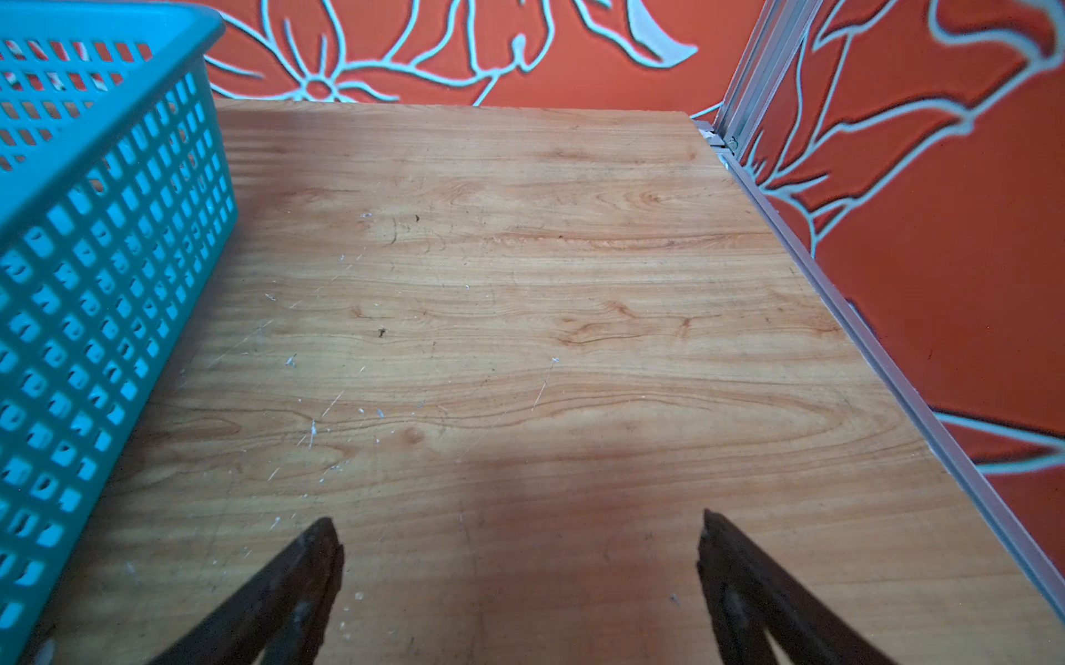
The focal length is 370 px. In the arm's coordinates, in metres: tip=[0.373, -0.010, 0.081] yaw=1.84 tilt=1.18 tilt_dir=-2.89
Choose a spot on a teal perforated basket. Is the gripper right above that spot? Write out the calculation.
Teal perforated basket: at (86, 259)
Going straight down, the gripper lands at: (509, 580)
Gap right in the picture: about -0.162 m
Gap up in the picture: about 0.086 m
Picture right, in the arm's axes = (cos(yaw), sin(yaw)) = (cos(1.84), sin(1.84)) = (-0.266, 0.964)
Picture up, in the arm's axes = (-sin(yaw), cos(yaw)) = (-0.964, -0.266)
Move = gap right * picture right + gap up * picture up = -0.162 * (-0.266, 0.964) + 0.086 * (-0.964, -0.266) = (-0.040, -0.179) m
New position = tip + move = (0.373, -0.010) + (-0.040, -0.179) = (0.333, -0.189) m
Distance to move = sqrt((-0.040)^2 + (-0.179)^2) = 0.183 m
Lined up (within 0.02 m)? 0.183 >= 0.02, so no
